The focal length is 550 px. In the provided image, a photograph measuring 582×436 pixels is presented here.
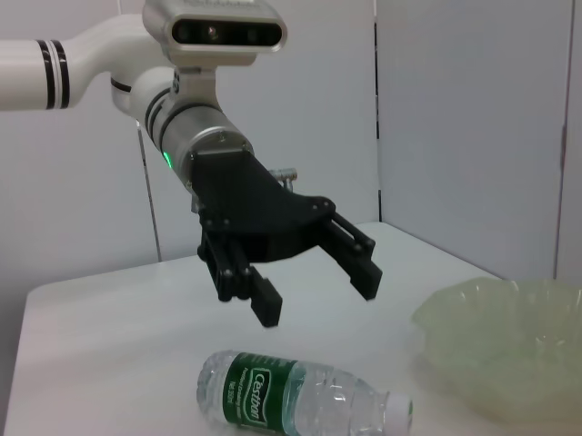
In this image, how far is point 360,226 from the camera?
39.88 inches

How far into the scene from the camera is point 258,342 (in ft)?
2.057

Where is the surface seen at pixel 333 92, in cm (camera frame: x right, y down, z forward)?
(6.2, -21.7, 93.8)

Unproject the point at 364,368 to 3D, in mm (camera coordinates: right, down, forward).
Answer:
(68, 152, 562)

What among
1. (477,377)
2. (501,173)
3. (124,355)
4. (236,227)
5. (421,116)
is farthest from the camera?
(421,116)

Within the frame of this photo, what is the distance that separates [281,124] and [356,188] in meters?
0.187

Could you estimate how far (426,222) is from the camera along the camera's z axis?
897 millimetres

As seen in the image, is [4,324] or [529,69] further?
[4,324]

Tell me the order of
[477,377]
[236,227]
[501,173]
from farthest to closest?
1. [501,173]
2. [477,377]
3. [236,227]

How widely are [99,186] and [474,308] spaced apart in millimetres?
586

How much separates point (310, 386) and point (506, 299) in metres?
0.262

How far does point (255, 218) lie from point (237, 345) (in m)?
0.320

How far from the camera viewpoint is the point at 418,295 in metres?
0.717

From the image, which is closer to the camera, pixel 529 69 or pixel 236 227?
pixel 236 227

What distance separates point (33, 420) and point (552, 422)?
461 mm

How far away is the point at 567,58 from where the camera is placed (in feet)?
1.925

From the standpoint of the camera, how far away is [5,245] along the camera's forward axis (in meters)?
0.836

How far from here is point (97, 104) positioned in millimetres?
833

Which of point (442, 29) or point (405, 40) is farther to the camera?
point (405, 40)

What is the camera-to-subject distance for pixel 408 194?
0.929 meters

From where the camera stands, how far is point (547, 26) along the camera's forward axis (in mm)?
604

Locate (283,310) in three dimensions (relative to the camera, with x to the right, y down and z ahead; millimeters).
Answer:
(-18, 116, 703)

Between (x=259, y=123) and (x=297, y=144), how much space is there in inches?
3.02
